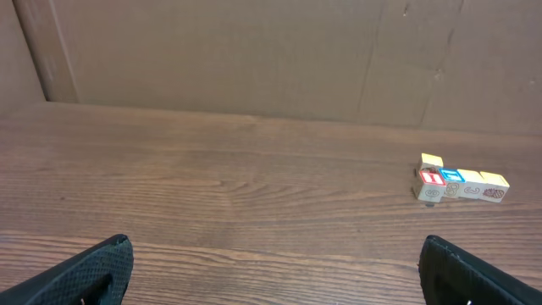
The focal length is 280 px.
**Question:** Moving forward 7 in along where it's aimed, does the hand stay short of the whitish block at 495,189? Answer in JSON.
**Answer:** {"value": true}

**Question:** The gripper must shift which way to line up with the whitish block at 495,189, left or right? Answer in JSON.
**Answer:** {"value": "right"}

